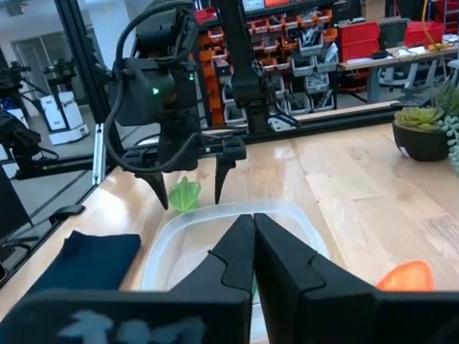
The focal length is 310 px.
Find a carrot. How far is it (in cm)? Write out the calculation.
Pixel: (409, 277)
Opposite edges: (385, 276), (432, 276)
Span in the image = 432 - 385 = 47 px
Actual span ≈ 4.0 cm
Distance = focal length * actual span / span in the image = 310 * 4.0 / 47 = 26.4 cm
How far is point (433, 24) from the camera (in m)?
2.139
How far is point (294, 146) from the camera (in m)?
0.660
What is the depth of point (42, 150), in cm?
81.6
